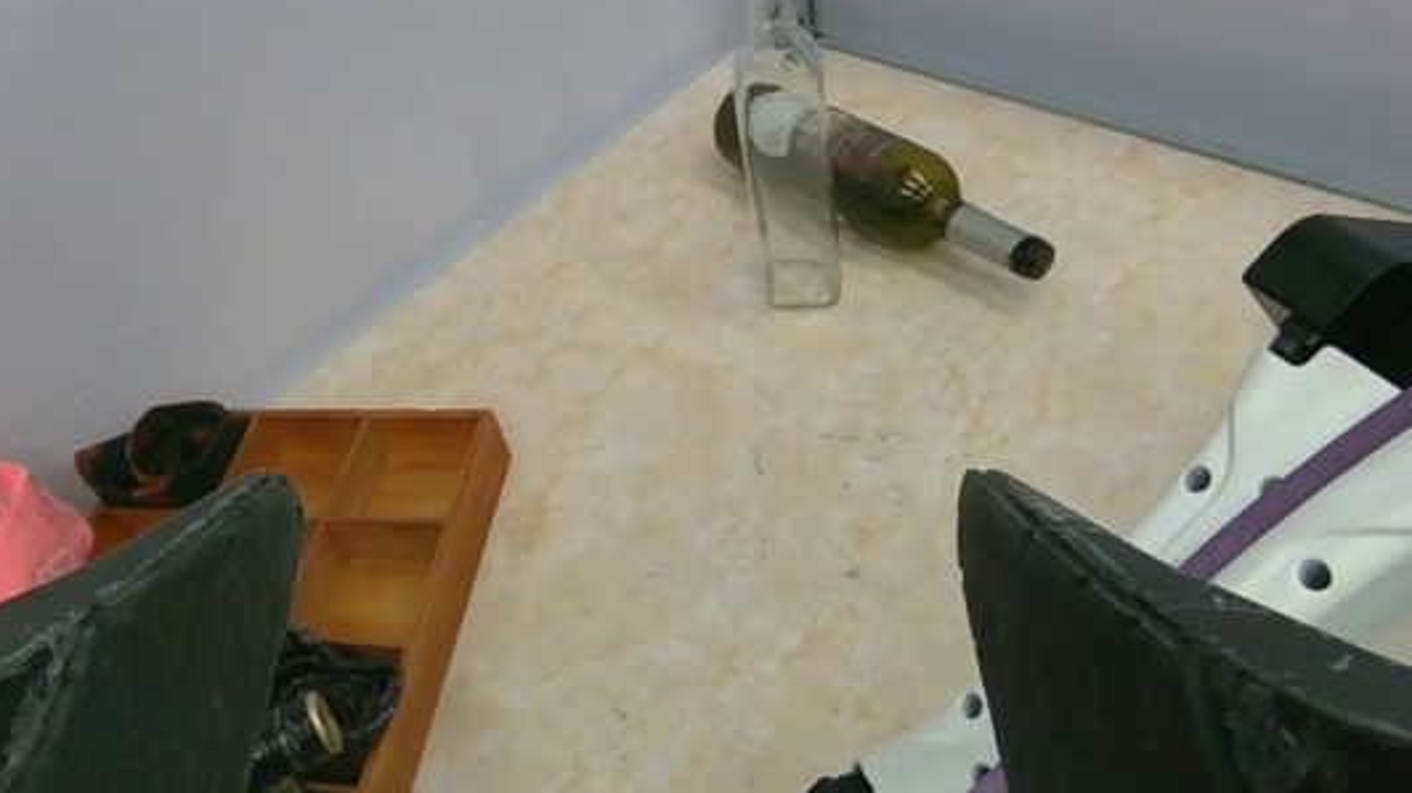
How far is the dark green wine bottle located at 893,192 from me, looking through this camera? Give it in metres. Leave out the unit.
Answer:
0.810
